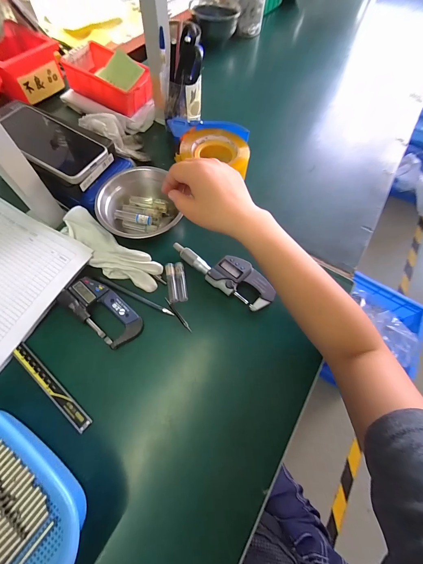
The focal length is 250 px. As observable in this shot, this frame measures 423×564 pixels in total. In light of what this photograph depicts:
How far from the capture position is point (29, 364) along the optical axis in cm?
31.2

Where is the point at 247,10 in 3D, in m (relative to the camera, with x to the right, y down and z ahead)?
(0.088, -0.662, 0.621)

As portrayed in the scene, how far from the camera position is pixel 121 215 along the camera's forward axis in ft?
1.303

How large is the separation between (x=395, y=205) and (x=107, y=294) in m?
1.416

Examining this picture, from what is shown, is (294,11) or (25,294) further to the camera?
(294,11)

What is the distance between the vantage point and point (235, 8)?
0.599 metres

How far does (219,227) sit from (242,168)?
0.606ft

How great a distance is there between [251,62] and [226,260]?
2.257 feet

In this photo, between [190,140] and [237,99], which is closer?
[190,140]

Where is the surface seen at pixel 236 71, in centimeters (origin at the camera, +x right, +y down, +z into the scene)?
(7.1, -58.5, 70.7)

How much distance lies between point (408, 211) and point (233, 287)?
1255mm

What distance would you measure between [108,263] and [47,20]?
74.1 cm

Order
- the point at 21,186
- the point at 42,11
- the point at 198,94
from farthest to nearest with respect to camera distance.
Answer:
the point at 42,11 → the point at 198,94 → the point at 21,186

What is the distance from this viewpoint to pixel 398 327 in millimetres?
699

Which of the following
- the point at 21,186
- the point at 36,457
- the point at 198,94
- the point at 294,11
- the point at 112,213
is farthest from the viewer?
the point at 294,11

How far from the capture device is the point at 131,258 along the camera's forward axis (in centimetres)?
36.1

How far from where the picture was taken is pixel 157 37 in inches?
15.28

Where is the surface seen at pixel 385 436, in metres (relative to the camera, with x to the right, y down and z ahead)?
(0.136, 0.120, 0.199)

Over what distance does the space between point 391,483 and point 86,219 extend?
1.456 feet

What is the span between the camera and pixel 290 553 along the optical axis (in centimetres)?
33.4

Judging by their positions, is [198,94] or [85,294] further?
[198,94]

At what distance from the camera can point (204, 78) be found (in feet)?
2.303

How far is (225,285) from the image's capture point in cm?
34.6
